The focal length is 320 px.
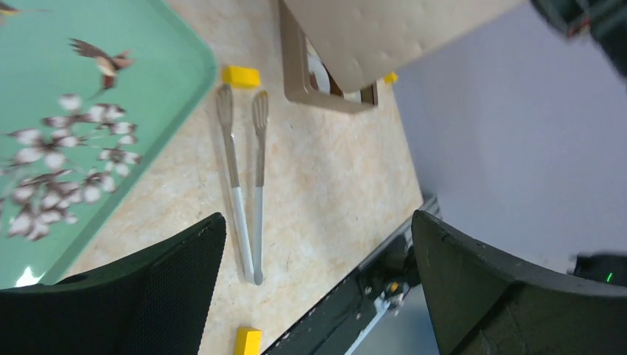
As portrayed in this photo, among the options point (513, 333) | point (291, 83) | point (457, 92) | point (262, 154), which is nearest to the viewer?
point (513, 333)

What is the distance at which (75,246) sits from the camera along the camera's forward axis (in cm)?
32.7

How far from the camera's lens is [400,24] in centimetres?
33.8

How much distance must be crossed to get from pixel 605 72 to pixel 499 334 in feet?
2.516

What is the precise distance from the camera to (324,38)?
0.363 metres

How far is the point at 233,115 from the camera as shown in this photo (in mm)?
483

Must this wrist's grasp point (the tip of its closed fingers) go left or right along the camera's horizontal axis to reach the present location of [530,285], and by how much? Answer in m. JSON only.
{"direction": "right", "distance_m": 0.044}

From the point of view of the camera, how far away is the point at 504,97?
0.726m

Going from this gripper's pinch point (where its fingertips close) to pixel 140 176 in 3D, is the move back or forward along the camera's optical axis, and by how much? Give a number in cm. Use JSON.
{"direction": "forward", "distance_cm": 22.0}

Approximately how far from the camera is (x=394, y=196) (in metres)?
0.772

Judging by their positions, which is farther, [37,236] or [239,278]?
[239,278]

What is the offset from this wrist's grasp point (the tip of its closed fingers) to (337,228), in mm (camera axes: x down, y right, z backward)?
(79, 36, -471)

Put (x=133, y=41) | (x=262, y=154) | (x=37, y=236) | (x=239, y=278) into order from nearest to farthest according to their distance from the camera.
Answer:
(x=37, y=236)
(x=133, y=41)
(x=239, y=278)
(x=262, y=154)

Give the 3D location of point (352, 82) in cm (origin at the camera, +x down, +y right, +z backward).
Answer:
(-11.2, 3.9, -37.7)

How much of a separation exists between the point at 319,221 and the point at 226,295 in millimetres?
211

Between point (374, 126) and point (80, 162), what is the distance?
57.0cm

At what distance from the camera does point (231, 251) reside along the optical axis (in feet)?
1.500

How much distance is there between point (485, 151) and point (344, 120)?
15.28 inches

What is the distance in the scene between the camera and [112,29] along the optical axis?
1.225ft

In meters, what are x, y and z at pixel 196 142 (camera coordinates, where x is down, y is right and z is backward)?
(-0.048, -0.169, -0.439)

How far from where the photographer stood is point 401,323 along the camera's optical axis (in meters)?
0.726

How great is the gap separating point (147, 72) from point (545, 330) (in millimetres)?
454

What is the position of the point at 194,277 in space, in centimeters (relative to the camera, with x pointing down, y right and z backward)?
(3.5, -4.3, -11.0)

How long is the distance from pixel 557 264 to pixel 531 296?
0.916 meters

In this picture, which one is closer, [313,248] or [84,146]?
[84,146]

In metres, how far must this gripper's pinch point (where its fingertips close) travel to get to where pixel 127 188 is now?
0.305

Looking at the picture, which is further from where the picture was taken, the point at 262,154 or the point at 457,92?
the point at 457,92
